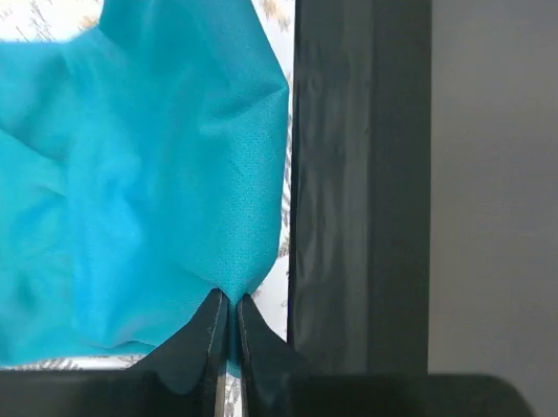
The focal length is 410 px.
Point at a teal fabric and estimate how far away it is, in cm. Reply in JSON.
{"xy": [93, 175], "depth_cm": 27.3}
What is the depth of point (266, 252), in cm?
14.9
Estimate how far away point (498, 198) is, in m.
0.366
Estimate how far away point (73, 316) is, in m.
0.273
